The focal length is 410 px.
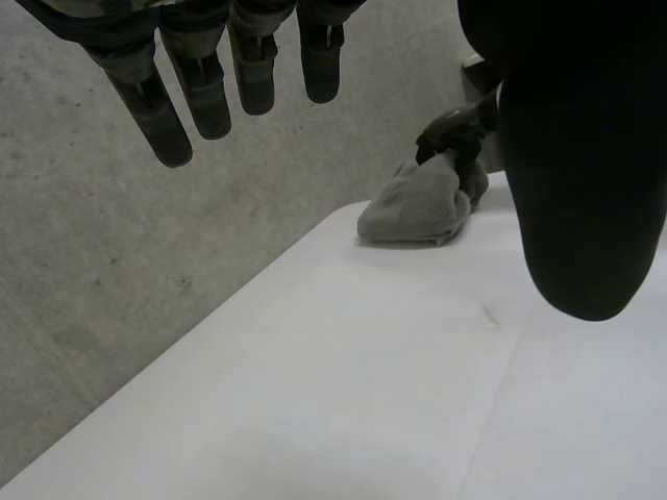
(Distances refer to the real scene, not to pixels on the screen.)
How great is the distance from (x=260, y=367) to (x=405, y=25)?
1.25 m

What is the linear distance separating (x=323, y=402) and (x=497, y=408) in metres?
0.16

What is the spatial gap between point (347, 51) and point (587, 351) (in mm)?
999

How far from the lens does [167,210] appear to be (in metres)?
0.69

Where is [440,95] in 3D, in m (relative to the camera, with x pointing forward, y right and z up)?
(1.469, 0.381, 0.571)

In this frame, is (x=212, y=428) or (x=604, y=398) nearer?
(x=604, y=398)

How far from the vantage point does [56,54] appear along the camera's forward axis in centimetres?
58.7

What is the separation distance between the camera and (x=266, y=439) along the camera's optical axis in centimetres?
37.6

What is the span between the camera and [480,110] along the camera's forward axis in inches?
23.36

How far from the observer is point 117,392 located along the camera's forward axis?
2.008ft

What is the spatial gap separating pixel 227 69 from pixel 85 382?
0.61 meters

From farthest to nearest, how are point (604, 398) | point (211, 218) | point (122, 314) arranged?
1. point (211, 218)
2. point (122, 314)
3. point (604, 398)

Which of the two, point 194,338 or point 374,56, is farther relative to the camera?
point 374,56

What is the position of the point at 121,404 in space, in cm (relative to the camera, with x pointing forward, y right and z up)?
(57.1, -30.0, -21.3)

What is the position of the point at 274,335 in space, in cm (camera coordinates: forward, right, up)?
(55.0, -8.0, -11.1)

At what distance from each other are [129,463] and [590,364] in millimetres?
456

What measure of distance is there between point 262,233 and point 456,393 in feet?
1.92

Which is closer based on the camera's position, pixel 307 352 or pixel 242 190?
pixel 307 352

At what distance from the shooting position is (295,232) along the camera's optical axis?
0.91 metres

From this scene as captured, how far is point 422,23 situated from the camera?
1402 millimetres

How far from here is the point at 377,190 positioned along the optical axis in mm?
1142

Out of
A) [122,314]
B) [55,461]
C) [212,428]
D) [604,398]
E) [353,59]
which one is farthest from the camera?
[353,59]

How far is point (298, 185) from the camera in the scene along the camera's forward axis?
0.92 metres
